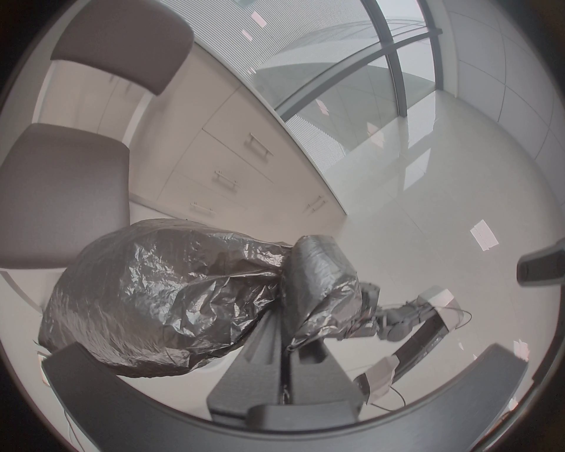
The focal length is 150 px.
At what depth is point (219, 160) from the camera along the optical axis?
0.603m

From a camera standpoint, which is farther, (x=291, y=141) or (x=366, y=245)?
(x=366, y=245)

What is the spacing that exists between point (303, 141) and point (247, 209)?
77.6cm

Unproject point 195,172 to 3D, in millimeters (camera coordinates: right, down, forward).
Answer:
(-384, -243, 599)

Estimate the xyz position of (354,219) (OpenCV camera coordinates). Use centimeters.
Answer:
(63.8, -6.8, 126.0)

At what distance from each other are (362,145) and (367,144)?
55mm

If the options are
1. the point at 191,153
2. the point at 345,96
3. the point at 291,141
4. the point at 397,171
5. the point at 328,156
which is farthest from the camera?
the point at 328,156

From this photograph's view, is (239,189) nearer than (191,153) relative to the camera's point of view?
No

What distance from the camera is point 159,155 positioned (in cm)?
47.7

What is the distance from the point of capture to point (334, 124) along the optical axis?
1134 millimetres

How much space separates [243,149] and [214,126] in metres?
0.153

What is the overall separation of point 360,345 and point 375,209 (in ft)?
3.606

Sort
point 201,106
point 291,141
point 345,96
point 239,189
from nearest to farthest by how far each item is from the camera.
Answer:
point 201,106
point 291,141
point 239,189
point 345,96

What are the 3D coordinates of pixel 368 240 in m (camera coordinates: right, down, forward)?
(0.704, 0.112, 1.131)

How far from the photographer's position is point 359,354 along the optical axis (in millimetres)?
853

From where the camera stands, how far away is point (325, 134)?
3.903 feet

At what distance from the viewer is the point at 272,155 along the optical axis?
2.170 ft

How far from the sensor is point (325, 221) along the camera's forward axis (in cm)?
129.9

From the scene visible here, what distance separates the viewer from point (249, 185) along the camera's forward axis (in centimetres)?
76.2

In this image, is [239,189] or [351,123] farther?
[351,123]

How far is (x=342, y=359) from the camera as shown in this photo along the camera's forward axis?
0.902 metres

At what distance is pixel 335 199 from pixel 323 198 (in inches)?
4.73

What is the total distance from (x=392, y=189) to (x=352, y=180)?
1.294ft
